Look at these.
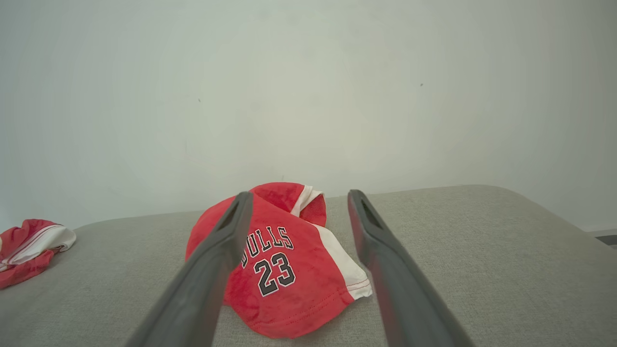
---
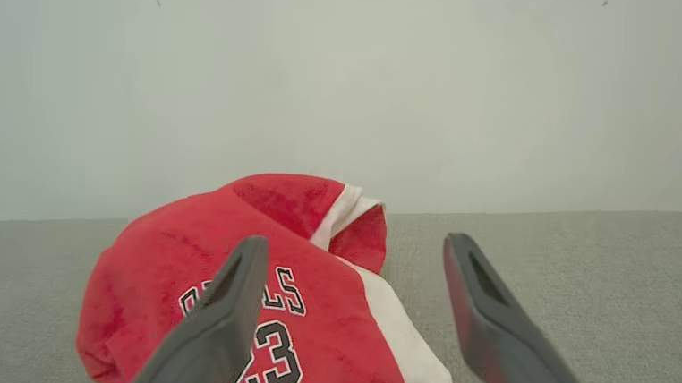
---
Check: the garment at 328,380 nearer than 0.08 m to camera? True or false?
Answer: false
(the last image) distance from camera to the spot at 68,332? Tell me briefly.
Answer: Looks like 0.324 m.
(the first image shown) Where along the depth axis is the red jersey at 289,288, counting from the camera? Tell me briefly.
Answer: Estimated at 0.224 m.
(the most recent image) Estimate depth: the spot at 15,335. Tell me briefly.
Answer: About 0.328 m from the camera.
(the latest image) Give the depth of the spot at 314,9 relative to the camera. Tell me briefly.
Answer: Looks like 0.589 m.
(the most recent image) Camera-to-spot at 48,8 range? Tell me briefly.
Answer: About 0.661 m from the camera.
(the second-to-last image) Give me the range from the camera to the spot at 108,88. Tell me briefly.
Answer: It's about 0.646 m away.
